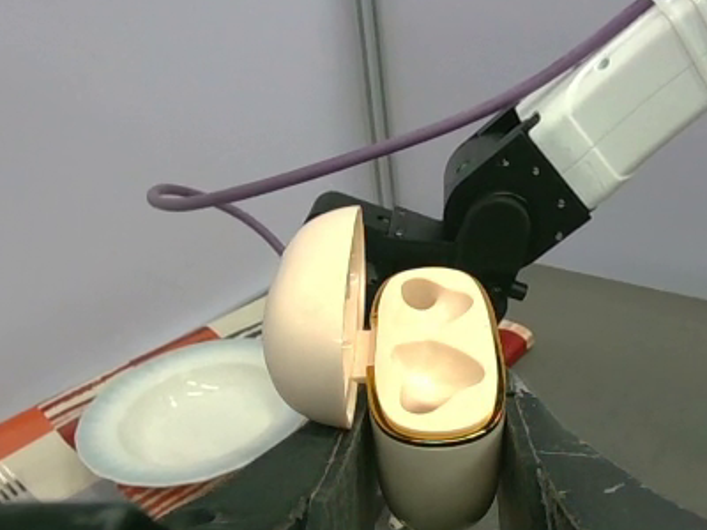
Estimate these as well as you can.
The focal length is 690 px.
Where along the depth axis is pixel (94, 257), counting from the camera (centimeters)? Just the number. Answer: 75.4
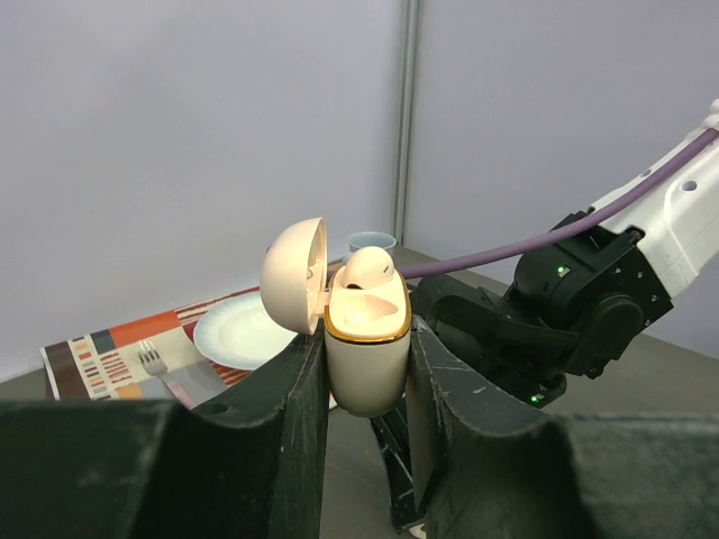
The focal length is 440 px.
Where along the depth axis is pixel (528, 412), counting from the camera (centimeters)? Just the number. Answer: 7.4
